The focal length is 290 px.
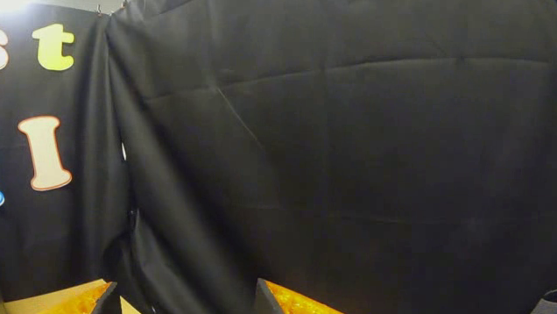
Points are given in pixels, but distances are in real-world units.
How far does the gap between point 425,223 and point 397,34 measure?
0.435 metres

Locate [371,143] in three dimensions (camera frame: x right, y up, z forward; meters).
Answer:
(0.202, 0.033, 0.576)

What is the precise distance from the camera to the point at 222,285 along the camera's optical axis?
0.835m

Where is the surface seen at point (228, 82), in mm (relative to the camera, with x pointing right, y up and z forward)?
(-129, 235, 737)

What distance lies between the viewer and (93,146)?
3.055 ft

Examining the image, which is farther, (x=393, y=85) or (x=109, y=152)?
(x=109, y=152)

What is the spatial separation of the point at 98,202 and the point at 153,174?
0.948ft

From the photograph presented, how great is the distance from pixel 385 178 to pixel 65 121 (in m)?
1.102

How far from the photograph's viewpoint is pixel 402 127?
53.8 cm

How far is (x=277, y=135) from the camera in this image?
2.254 feet

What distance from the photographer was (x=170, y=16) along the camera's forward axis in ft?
2.714

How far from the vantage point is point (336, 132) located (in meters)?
0.613

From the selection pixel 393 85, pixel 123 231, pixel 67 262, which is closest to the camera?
pixel 393 85

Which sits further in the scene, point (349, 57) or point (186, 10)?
point (186, 10)

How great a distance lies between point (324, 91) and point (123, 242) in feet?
3.294

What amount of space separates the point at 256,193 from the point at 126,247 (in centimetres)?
69.3

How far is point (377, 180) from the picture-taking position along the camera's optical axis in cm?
57.6

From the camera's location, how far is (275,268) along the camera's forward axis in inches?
28.97

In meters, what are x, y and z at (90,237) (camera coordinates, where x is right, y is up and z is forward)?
(-0.715, -0.365, 0.864)

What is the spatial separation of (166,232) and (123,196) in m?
0.263

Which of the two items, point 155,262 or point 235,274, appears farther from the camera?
point 155,262

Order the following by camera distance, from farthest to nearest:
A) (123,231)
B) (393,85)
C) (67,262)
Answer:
(123,231) > (67,262) > (393,85)

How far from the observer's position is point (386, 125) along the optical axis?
0.554m
